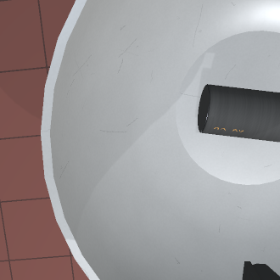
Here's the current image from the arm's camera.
Operator: Can you tell how far the point at column 147, row 64 is from the camera, in centimetres? A rough figure will do.
Robot: 19
Operator: Give me the depth of the bowl near column 253, row 199. Use centimetres. A rough figure will do.
Robot: 21
Operator: the depth at the point at column 130, row 268, in centimetres? A rough figure will do.
Robot: 17
Operator: Are the camera and the point at column 98, row 152 separated by more than 26 cm? Answer yes or no.
Robot: No
Operator: I want to know how far the bowl near column 253, row 199 is from the point at column 130, row 268. Use centimetres. A rough figure will do.
Robot: 7
